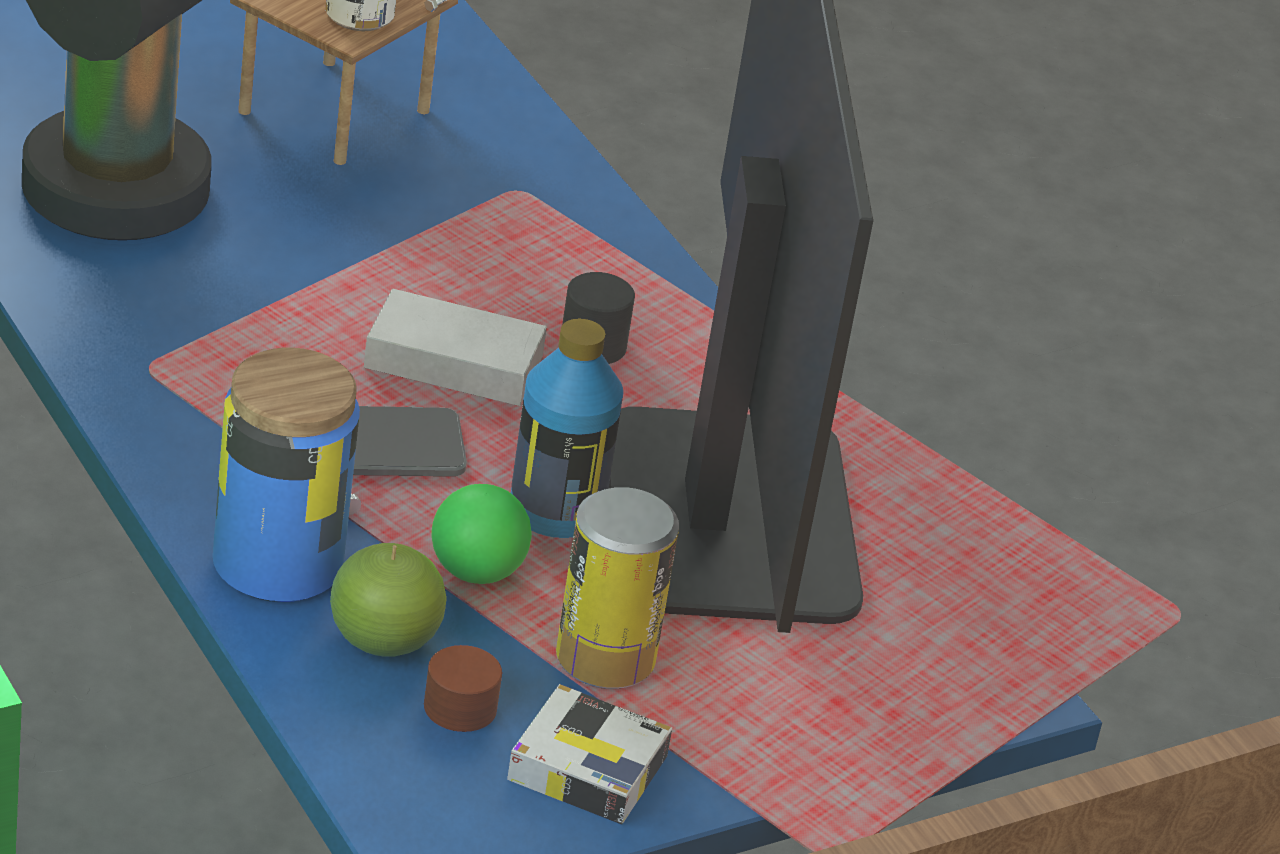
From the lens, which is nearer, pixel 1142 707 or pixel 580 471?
pixel 580 471

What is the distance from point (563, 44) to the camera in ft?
14.842

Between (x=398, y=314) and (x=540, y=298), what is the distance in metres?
0.134

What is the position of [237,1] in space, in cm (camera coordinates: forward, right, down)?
(285.7, -30.8, -32.6)

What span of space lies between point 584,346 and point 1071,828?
0.540 meters

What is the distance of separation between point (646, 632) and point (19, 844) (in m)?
1.094

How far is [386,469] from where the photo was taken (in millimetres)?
2575

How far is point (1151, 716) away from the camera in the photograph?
366.2 cm

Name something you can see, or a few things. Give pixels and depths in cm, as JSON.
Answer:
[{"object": "cylinder", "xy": [603, 307], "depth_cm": 268.7}, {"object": "ball", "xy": [481, 533], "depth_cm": 245.6}]

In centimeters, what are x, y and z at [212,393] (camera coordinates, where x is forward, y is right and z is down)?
(262.8, -30.1, -2.4)

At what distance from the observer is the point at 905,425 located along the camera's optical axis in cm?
399.3

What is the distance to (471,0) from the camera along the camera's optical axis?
4578mm

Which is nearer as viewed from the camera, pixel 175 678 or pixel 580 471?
pixel 580 471

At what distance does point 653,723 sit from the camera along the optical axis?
2.373m

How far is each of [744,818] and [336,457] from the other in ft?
1.144

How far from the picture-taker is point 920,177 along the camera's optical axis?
4.390 meters

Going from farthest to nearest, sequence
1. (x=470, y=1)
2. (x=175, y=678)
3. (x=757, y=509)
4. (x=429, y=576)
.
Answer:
(x=470, y=1), (x=175, y=678), (x=757, y=509), (x=429, y=576)

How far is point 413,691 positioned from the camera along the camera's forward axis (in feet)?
7.898
